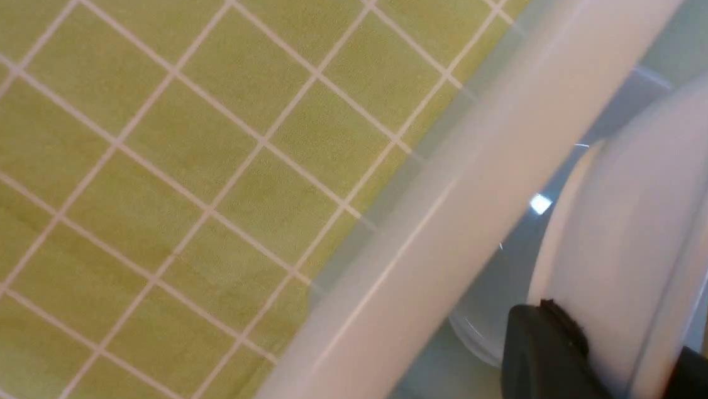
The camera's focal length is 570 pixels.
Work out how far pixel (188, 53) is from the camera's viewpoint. approx. 9.7 in
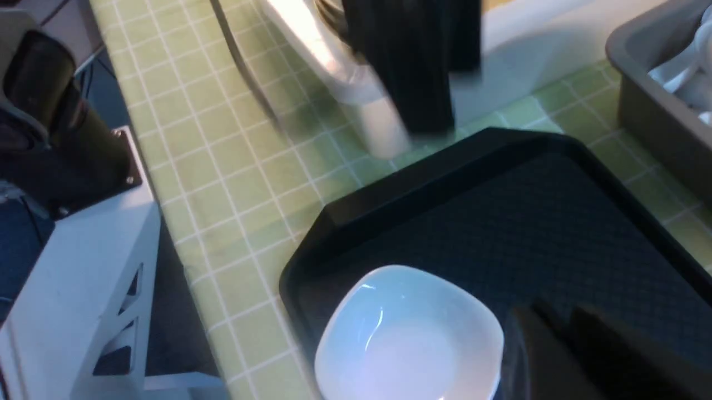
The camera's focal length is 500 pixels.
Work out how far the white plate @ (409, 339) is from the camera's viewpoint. approx. 16.2 in
